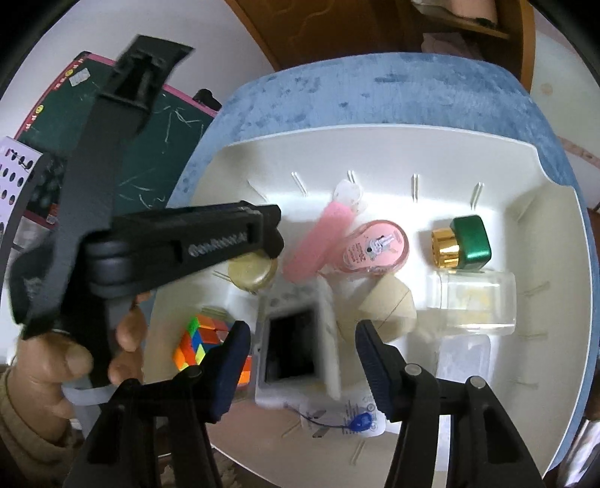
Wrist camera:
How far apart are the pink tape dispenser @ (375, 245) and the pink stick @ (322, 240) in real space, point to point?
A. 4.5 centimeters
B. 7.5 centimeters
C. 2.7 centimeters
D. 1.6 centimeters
A
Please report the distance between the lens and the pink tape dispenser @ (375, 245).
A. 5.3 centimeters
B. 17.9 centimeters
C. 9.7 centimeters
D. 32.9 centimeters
B
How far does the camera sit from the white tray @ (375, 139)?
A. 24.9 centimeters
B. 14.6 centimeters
B
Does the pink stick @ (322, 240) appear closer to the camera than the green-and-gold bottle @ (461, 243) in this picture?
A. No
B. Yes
A
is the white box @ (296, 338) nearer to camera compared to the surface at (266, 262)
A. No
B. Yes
B
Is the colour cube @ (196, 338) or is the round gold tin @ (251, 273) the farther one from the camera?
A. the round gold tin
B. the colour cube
A
